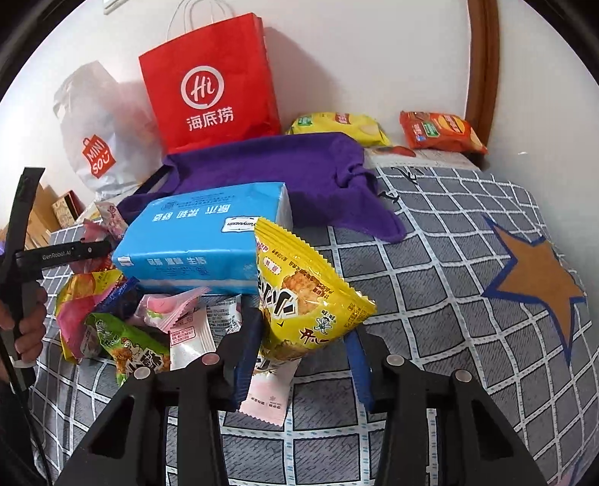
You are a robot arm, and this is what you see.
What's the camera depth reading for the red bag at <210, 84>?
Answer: ~31.7 centimetres
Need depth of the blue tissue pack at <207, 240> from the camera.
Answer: ~15.5 centimetres
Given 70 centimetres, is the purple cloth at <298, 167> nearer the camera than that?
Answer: Yes
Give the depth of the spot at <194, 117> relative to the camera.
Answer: ~35.8 centimetres
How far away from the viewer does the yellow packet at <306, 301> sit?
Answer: ~9.2 centimetres
